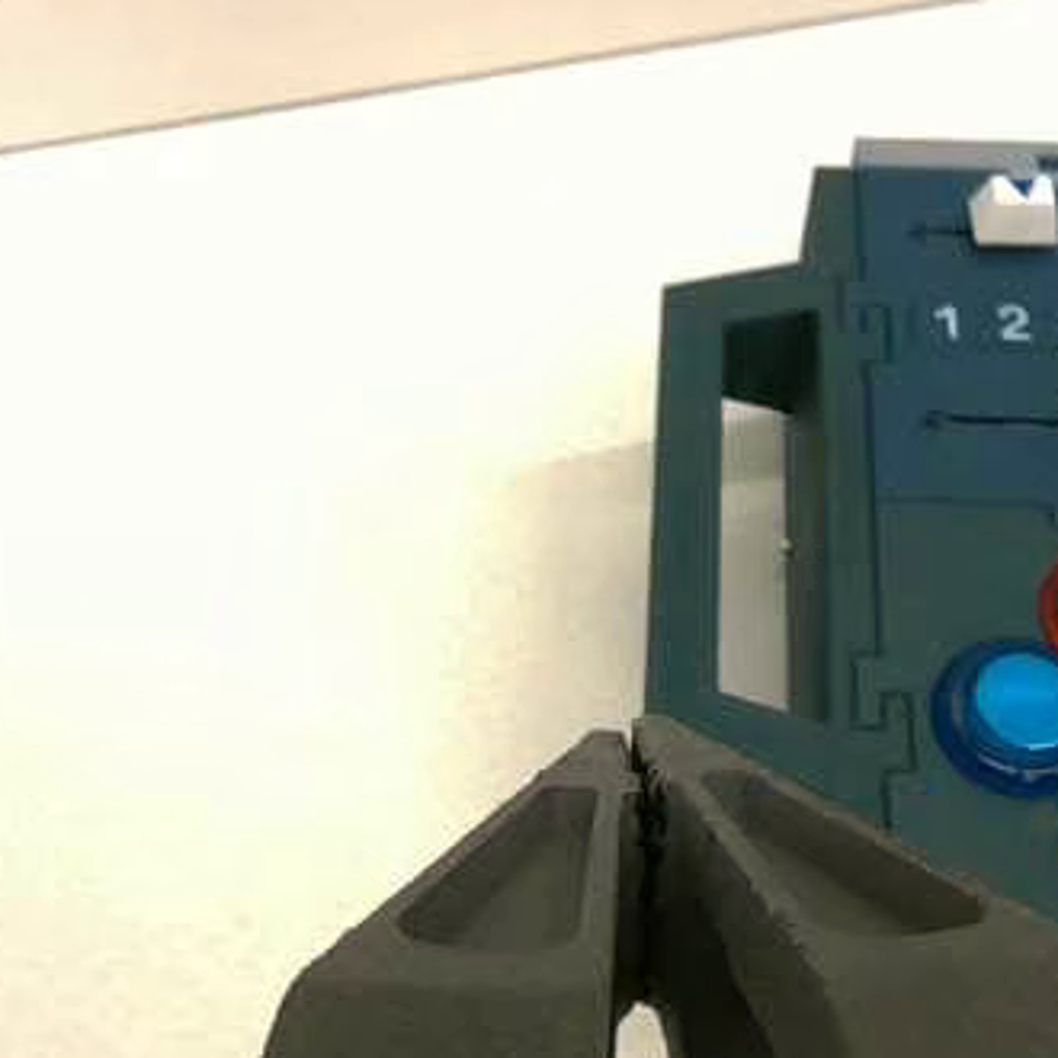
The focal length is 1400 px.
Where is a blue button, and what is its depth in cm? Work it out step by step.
Position in the image: (1008, 706)
Edges: (1016, 642), (1016, 793)
Apparent span = 793 - 642 = 151 px
True span ~ 2.9 cm
Depth = focal length * true span / apparent span = 1400 * 2.9 / 151 = 26.9 cm
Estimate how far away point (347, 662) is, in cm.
38.0
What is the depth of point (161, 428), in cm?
42.0
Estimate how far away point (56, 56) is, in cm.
45.5
